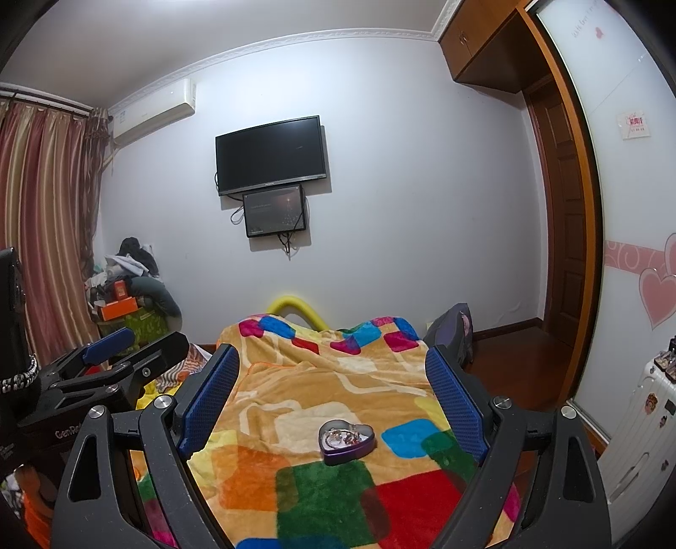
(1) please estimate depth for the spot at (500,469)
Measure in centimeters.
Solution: 4.9 centimeters.
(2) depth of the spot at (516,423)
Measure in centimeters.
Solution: 6.3 centimeters.
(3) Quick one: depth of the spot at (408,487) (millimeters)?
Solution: 274 millimeters.
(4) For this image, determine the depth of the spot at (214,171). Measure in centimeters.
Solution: 160.5 centimeters.
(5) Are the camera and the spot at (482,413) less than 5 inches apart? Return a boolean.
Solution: True
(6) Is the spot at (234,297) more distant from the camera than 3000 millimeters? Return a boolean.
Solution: False
